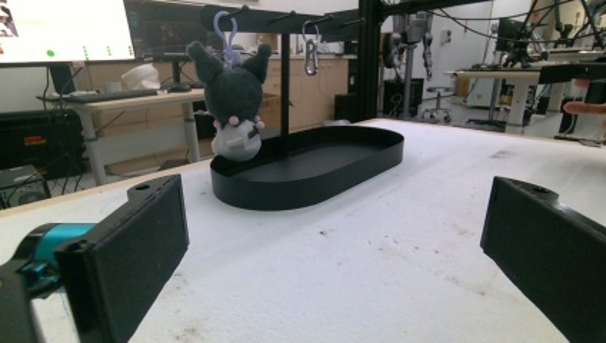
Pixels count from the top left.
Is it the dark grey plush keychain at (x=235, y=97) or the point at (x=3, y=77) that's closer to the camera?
The dark grey plush keychain at (x=235, y=97)
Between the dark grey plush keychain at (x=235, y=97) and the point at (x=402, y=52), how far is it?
About 11.9 feet
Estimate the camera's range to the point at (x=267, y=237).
About 0.8 feet
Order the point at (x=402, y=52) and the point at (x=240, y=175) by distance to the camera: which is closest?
The point at (x=240, y=175)
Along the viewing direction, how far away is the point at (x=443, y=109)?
About 13.5 feet
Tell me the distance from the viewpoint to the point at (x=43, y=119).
About 6.8 feet
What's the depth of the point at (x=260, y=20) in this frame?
About 1.2 feet
